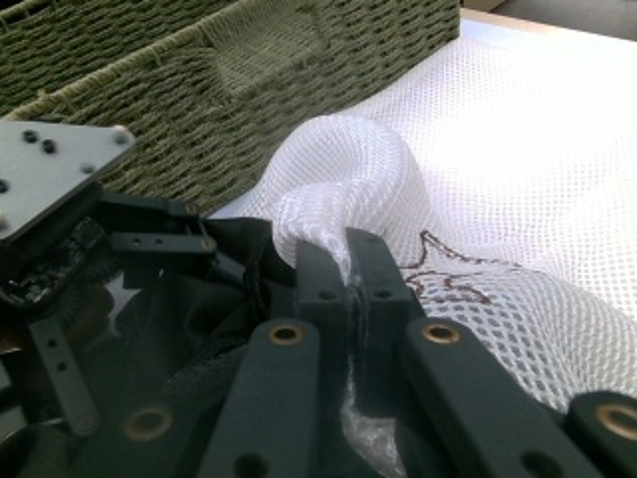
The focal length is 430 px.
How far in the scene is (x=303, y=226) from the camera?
11.6 centimetres

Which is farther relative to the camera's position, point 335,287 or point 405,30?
point 405,30

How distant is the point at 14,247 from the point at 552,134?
30.7 centimetres

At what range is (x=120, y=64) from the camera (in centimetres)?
23.4

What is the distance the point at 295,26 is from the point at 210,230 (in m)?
0.165

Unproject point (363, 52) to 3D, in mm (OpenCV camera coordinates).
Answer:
(34, -144, 334)

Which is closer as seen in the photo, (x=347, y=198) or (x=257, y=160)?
(x=347, y=198)

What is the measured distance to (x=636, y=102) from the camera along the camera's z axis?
0.291 metres

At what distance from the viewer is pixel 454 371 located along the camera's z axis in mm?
64

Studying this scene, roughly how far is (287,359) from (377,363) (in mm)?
23

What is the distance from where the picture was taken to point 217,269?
7.82 inches

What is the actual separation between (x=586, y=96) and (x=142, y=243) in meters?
0.304

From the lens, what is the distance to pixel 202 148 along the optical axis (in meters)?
0.289

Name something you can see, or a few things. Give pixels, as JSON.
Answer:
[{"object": "black cloth", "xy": [176, 329]}, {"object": "mesh bag", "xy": [355, 170]}]

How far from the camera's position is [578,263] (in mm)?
227

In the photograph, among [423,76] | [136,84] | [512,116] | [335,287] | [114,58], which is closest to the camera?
[335,287]

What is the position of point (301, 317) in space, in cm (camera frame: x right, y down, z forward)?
(-0.3, 1.4, 8.0)

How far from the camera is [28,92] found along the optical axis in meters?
0.413
